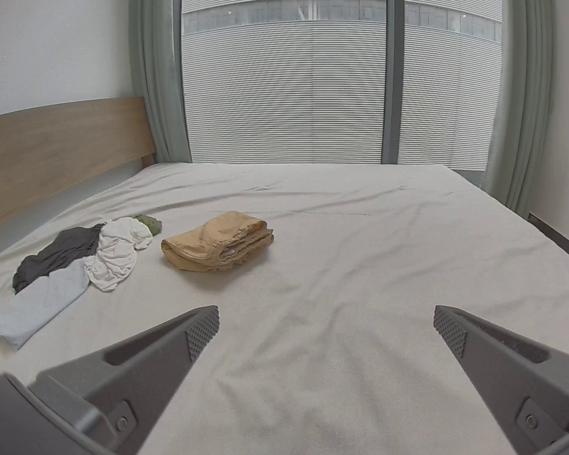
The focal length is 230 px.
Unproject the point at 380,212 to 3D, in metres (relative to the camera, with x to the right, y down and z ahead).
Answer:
(0.323, -0.046, 0.739)

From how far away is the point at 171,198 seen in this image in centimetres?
95.3

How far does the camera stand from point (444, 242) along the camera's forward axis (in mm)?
548

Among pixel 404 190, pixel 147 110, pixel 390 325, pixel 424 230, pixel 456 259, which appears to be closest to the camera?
pixel 390 325

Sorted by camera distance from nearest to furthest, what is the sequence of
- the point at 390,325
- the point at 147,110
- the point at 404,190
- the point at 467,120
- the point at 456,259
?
the point at 390,325 → the point at 456,259 → the point at 404,190 → the point at 467,120 → the point at 147,110

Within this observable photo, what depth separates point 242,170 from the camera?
1273 millimetres

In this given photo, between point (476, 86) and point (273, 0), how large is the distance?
1.397 metres

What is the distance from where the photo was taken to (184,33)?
3.981 ft

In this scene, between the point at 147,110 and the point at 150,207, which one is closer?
the point at 150,207

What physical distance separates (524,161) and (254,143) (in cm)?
182.3

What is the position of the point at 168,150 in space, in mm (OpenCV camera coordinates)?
(-806, -501, 1479)

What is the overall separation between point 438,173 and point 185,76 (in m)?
1.745

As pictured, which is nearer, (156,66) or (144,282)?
(144,282)

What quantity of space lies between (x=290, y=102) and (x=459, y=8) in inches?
48.99

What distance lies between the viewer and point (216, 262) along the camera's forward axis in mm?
508

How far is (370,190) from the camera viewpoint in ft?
2.976

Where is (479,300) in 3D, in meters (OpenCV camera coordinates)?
(0.382, 0.165, 0.363)

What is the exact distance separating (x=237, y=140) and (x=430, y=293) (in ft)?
4.719

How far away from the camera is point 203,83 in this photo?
136.0 cm

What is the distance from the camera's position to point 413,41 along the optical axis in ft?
3.028

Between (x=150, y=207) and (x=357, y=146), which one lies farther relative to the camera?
(x=357, y=146)

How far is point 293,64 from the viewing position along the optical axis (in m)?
1.218

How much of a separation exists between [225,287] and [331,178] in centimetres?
76.6
